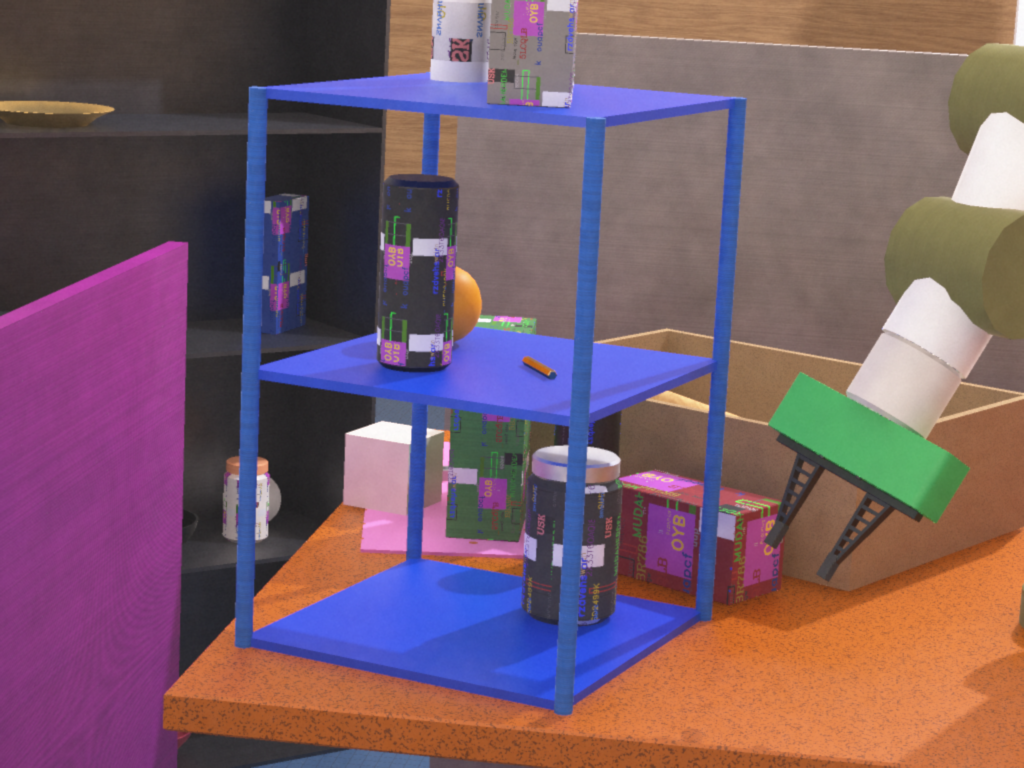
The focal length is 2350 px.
Input: which one closer to camera, the can @ [417, 272] or pixel [398, 511]? Format: JSON
Output: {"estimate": "can @ [417, 272]"}
Input: which one closer to camera, the box @ [676, 534] or pixel [569, 475]? Format: JSON
Output: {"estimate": "pixel [569, 475]"}
Input: which one closer to camera, pixel [600, 79] or the jar @ [551, 532]? Format: JSON
Output: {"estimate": "jar @ [551, 532]"}
Input: which one closer to camera, pixel [153, 196] or pixel [105, 674]? Format: JSON
Output: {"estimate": "pixel [105, 674]"}
Input: which one closer to camera, pixel [587, 602] or pixel [858, 193]? Format: JSON
Output: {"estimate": "pixel [587, 602]"}
Input: How far does the jar @ [551, 532] sit from pixel [600, 79] in metres? Format: JSON
Output: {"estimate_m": 0.95}
